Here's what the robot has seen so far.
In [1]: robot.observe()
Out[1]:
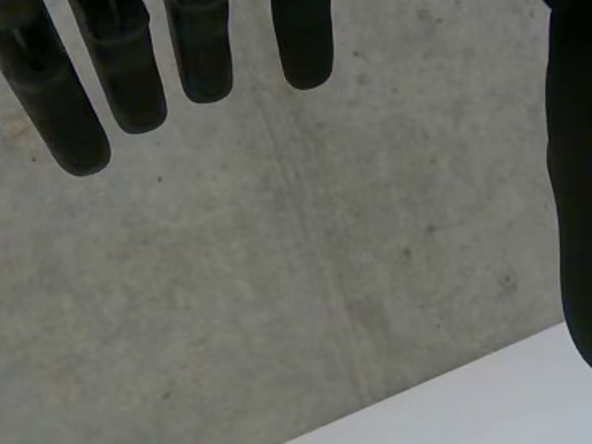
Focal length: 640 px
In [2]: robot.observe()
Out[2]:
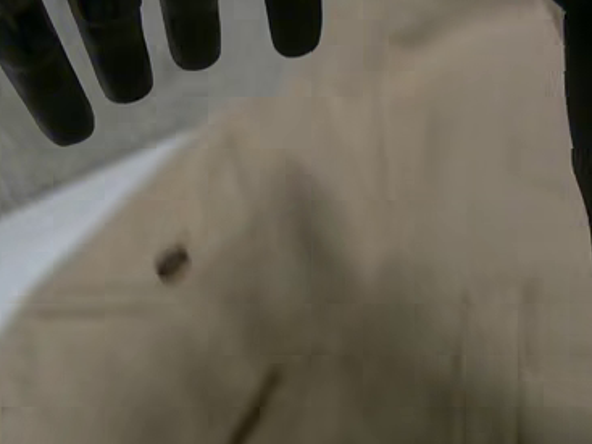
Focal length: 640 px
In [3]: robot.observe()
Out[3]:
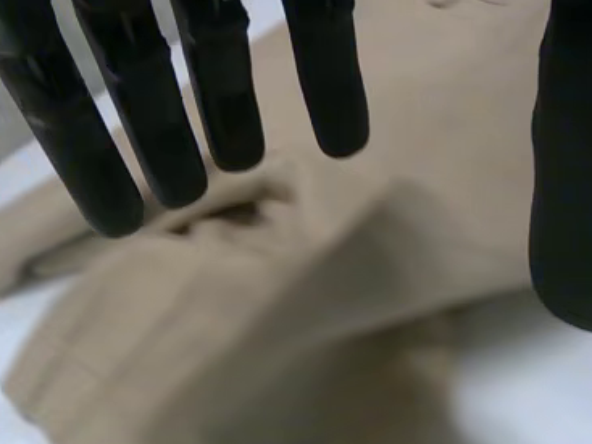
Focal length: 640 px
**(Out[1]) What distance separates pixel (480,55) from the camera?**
approx. 0.754m

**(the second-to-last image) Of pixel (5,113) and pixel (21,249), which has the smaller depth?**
pixel (21,249)

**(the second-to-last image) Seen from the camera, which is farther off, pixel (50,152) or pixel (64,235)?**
pixel (50,152)

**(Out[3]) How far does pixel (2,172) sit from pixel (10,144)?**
approx. 0.043m

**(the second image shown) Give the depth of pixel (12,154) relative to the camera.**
approx. 0.649m

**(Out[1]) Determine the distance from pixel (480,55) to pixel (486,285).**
approx. 0.270m

